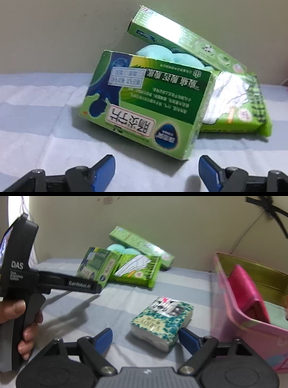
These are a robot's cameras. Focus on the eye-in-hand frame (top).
The estimated width of the green box at (x=146, y=104) is 7.0 cm.
The photo places the green box at (x=146, y=104) at a depth of 15.5 cm.
